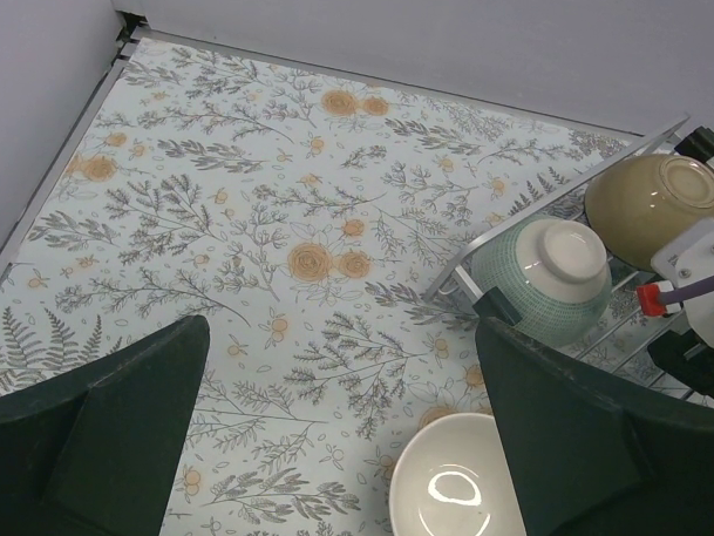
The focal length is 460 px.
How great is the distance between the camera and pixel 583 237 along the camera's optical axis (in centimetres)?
34.0

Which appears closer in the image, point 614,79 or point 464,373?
point 464,373

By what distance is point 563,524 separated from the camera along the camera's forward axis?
9.3cm

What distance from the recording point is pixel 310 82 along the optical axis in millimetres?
520

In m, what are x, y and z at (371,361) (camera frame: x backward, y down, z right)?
(-0.382, 0.078, 0.012)

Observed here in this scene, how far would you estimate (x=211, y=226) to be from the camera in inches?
16.51

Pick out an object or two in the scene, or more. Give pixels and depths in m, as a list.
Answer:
- cream bowl [455, 490]: 0.345 m
- flowered cloth [286, 198]: 0.444 m

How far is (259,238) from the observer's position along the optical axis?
42.0 cm

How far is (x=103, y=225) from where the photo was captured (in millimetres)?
405

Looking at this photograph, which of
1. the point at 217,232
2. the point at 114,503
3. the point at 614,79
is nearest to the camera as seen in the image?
the point at 114,503

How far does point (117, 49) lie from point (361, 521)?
22.72 inches

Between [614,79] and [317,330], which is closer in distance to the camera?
[317,330]

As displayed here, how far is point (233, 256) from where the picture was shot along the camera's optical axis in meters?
0.41

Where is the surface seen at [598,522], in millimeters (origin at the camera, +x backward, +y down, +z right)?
(-80, 45, 42)

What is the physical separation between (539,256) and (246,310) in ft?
0.77

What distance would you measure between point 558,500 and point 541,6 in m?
0.50

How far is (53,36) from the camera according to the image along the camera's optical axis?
1.442 feet

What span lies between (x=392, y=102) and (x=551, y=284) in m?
0.29
